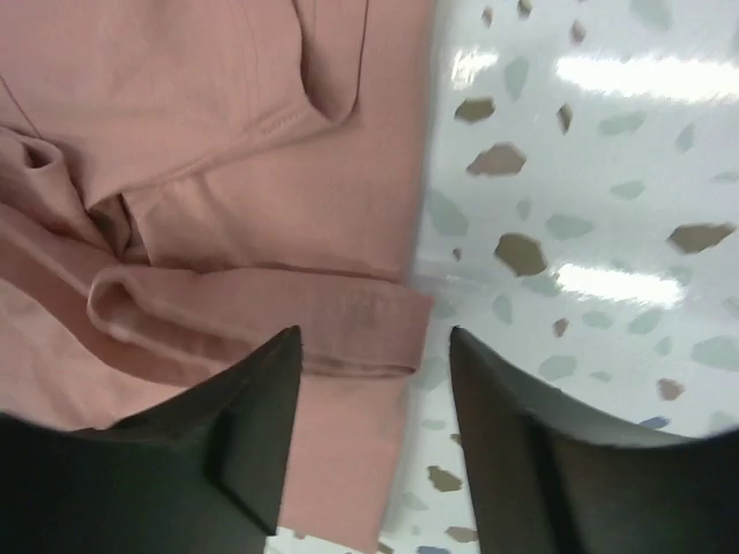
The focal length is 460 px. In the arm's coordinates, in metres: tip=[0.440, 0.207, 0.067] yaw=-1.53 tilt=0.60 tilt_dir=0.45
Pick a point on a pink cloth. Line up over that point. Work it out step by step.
Pink cloth: pixel (211, 161)
Spot straight below the gripper: (402, 295)
Error right in the image ≈ -0.079 m
Error up in the image ≈ 0.053 m
Image right, in the arm's axes = (cos(yaw), sin(yaw)) = (cos(-1.53), sin(-1.53)) = (0.041, -0.999)
Image up, in the arm's axes = (-sin(yaw), cos(yaw)) = (0.999, 0.041)
Move = error right × image right + error up × image up = -0.079 × (0.041, -0.999) + 0.053 × (0.999, 0.041) = (0.050, 0.081) m
Goal = tip + move = (0.440, 0.207) + (0.050, 0.081) = (0.490, 0.288) m
Distance to move = √(0.050² + 0.081²) = 0.095 m
Lined up before moving (within 0.02 m)? 0.095 ≥ 0.02, so no
